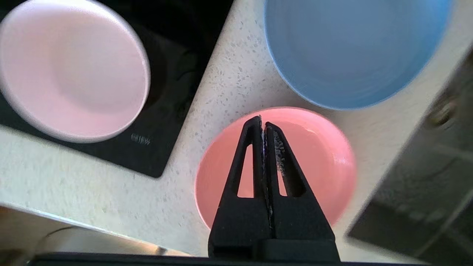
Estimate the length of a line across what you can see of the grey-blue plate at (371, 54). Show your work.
Physical size ≈ 18.8 cm
Edges: (271, 54), (432, 54)
Size in pixels = 432 − 271 = 161 px
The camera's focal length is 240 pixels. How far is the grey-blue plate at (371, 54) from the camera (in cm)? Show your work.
Depth = focal length × physical size / size in pixels = 240 × 18.8 / 161 = 28.0 cm
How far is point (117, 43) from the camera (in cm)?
25.1
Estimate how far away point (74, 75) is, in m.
0.262
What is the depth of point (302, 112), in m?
0.281
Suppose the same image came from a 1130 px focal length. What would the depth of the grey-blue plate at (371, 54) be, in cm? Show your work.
Depth = focal length × physical size / size in pixels = 1130 × 18.8 / 161 = 132.0 cm
